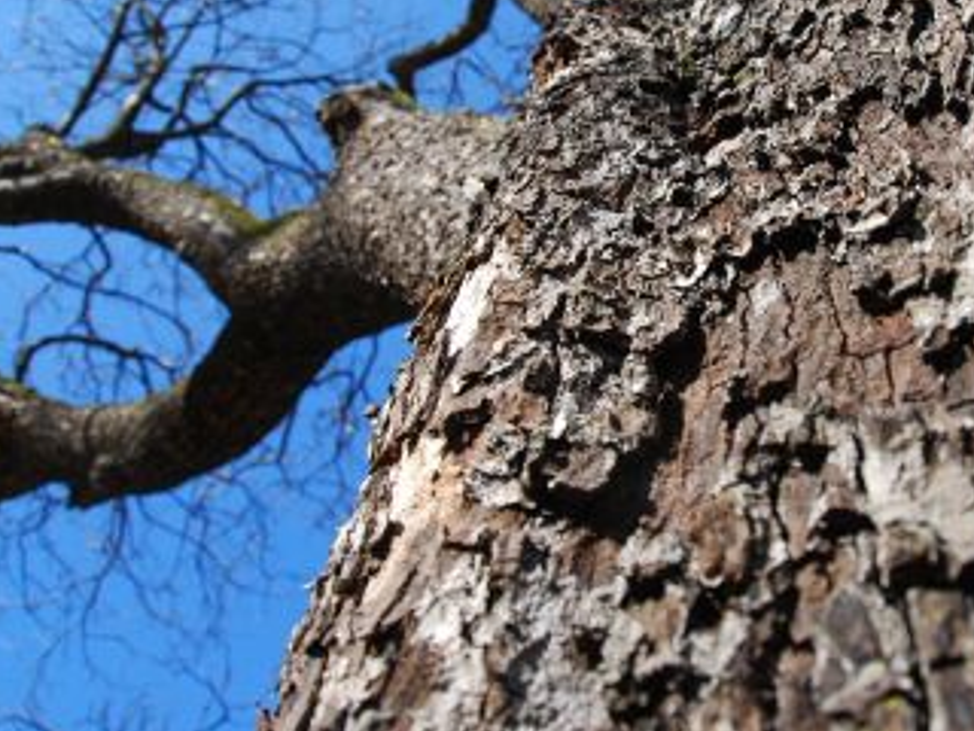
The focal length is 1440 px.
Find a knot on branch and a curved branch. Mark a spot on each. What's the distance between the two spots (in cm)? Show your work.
Knot on branch: pixel (357, 111), depth ≈ 199.3 cm
Curved branch: pixel (451, 38), depth ≈ 316.2 cm
Gap across the image ≈ 27.4 cm
Depth gap = 316.2 − 199.3 = 116.9 cm
Total distance = √(gap across the image² + depth gap²) = √(27.4² + 116.9²) = 120.1 cm
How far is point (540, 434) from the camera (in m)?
1.147
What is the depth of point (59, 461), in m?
2.243
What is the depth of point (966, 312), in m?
1.111
